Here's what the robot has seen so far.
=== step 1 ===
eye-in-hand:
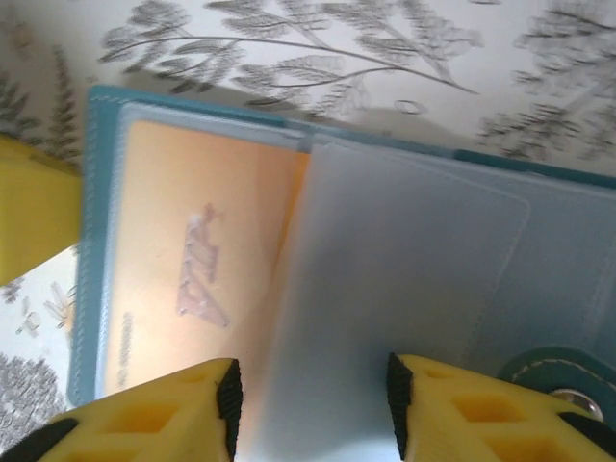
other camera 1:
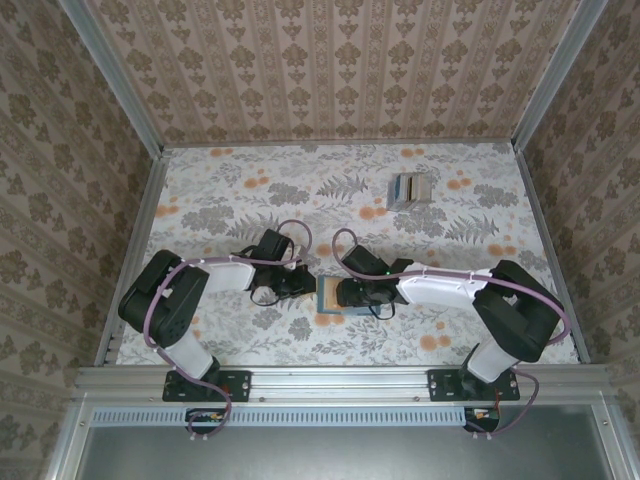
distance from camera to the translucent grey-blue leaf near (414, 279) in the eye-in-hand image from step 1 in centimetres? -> ~8.9 cm.
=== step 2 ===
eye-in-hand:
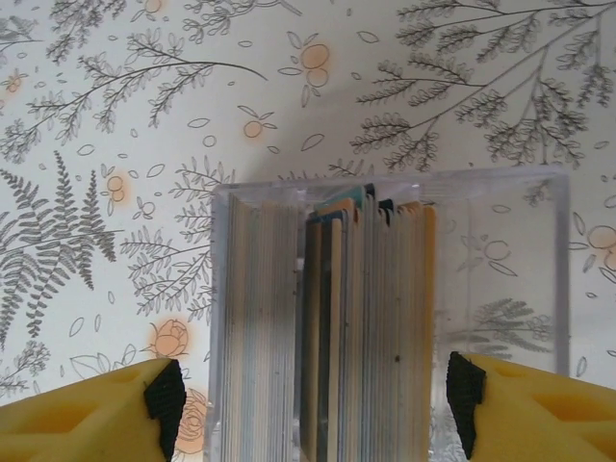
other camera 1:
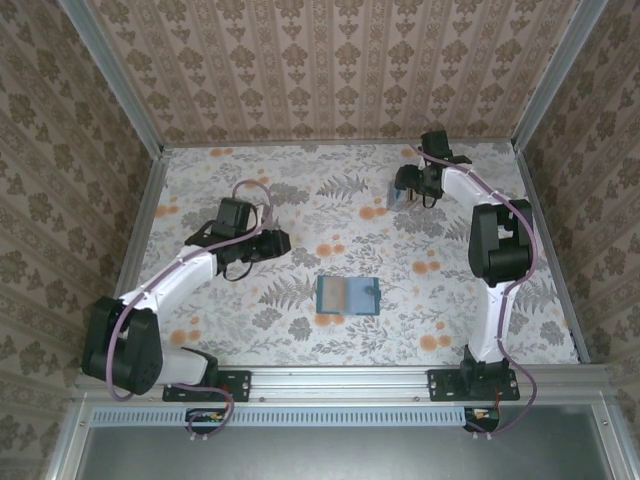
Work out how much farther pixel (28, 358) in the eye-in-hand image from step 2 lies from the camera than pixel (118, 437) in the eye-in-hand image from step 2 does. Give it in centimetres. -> ~13.5 cm.
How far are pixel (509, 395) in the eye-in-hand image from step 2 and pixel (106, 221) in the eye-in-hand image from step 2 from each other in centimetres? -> ~19.0 cm.
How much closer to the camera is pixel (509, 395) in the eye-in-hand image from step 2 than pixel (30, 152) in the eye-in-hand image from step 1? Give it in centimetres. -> 4.9 cm.
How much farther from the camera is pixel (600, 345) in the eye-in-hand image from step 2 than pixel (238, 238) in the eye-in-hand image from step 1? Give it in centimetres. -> 3.4 cm.
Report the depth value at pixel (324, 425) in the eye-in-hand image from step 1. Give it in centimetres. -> ~10.3 cm.
